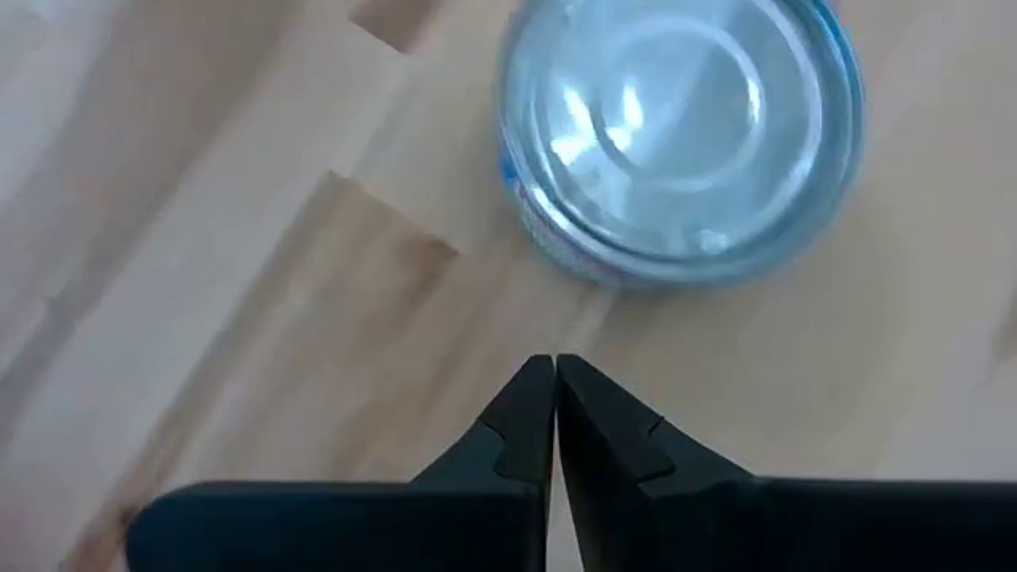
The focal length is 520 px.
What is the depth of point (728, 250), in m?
0.117
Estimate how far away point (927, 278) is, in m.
0.153
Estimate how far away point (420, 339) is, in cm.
14.4
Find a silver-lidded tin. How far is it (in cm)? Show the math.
Location: (682, 134)
Opposite edges: (499, 143), (860, 143)
Apparent size = 860 - 499 = 361 px
Physical size: about 8.3 cm
Distance from the camera = focal length * physical size / apparent size = 520 * 8.3 / 361 = 12.0 cm
